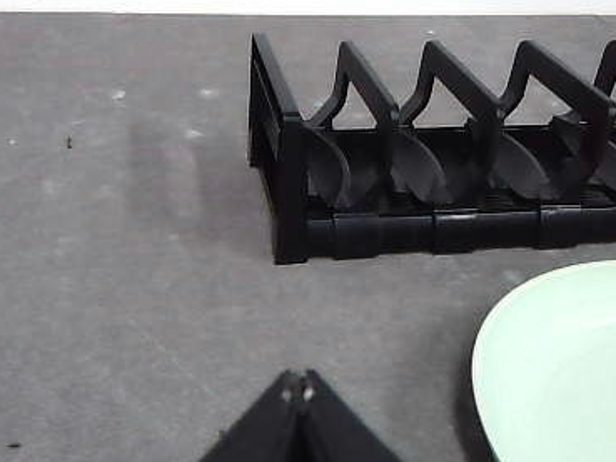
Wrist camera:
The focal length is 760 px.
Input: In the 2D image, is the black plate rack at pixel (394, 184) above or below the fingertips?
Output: Above
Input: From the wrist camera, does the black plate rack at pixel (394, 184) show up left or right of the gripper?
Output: Right
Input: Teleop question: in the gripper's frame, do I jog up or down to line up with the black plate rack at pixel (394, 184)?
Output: Down
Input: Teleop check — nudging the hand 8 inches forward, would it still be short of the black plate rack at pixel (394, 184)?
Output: Yep
